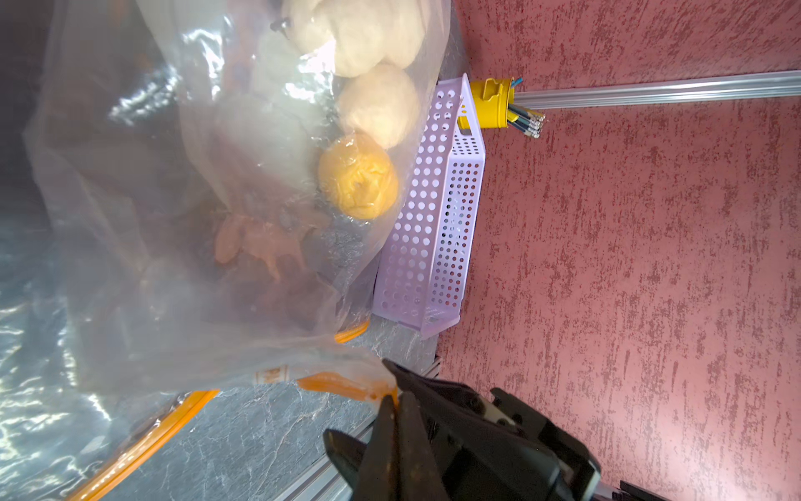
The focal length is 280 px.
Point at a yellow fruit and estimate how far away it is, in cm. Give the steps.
Position in the image: (357, 176)
Edges: (330, 146), (387, 211)
Size in the image = √((387 − 330)² + (211 − 146)²) = 86 px
Physical size ≈ 7.4 cm
Depth = focal length × physical size ÷ size in the image = 280 × 7.4 ÷ 86 = 24.1 cm
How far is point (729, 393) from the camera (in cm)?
59.4
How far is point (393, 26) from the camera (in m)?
0.210
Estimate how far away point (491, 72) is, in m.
0.744
